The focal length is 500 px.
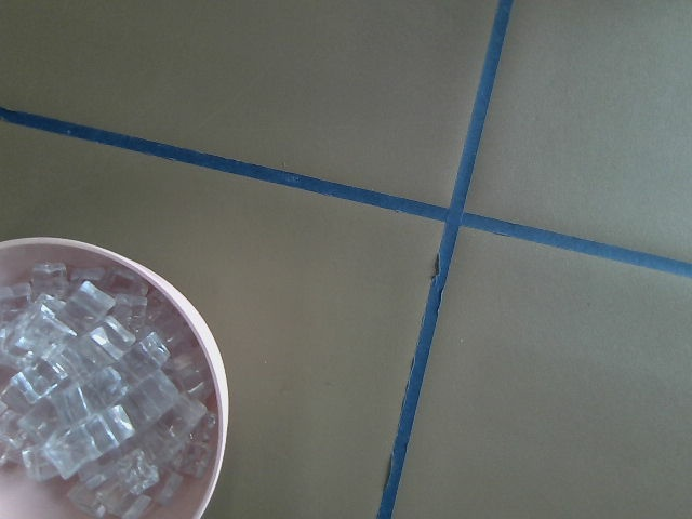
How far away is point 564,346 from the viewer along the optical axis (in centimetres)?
36.5

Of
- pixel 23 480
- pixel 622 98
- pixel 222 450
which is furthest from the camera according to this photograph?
pixel 622 98

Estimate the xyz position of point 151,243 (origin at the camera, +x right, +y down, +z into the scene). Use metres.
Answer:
(-0.144, -0.010, 0.369)

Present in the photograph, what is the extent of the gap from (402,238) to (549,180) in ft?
0.375

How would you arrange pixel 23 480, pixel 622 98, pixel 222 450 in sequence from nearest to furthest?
pixel 222 450, pixel 23 480, pixel 622 98

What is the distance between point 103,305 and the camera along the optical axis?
30.8cm

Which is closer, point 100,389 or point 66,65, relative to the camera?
point 100,389

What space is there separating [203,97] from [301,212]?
11.0 cm

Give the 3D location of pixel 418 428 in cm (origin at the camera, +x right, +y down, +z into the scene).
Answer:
(5.3, 12.6, 36.8)

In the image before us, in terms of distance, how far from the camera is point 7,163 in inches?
14.53

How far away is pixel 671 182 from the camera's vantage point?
0.361 m

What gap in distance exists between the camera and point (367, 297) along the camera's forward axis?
0.366 meters

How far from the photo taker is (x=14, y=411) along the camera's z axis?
1.048ft

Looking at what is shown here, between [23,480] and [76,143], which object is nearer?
[23,480]

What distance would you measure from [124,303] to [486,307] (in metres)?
0.246

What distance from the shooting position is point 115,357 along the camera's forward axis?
294 millimetres

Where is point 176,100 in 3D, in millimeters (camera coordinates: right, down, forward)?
(-125, -116, 366)

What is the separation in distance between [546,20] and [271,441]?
0.367 meters

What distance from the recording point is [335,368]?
1.207ft

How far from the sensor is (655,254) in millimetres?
362

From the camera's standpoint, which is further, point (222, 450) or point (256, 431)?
point (256, 431)

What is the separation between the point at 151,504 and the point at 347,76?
1.048 feet

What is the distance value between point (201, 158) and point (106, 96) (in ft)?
0.274
